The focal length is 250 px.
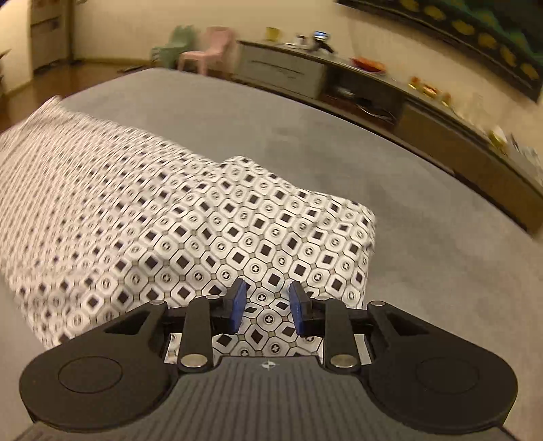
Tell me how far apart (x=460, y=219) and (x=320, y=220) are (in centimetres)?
26.3

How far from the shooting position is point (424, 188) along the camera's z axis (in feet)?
1.068

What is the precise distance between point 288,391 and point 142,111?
427mm

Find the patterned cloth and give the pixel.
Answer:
(190, 217)

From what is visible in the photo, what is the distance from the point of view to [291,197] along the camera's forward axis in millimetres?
184

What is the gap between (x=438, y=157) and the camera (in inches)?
44.03

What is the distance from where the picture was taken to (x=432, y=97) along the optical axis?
115.7cm

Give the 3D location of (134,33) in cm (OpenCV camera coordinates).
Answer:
(-158.4, -228.3, 199.2)

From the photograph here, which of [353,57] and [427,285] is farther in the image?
[353,57]

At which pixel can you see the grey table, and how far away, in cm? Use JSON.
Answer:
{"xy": [238, 112], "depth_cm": 38.0}

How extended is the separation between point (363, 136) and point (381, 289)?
309mm

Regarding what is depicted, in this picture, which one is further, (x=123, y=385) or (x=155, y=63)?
(x=155, y=63)

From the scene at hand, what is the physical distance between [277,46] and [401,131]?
88.0cm

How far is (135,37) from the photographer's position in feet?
6.647

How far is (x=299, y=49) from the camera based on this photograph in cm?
127.0

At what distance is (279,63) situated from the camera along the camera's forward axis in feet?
4.278

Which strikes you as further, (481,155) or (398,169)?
(481,155)

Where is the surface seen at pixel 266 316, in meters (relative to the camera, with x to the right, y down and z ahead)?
(-0.002, 0.049, 0.139)

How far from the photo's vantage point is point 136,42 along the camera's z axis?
206.2cm
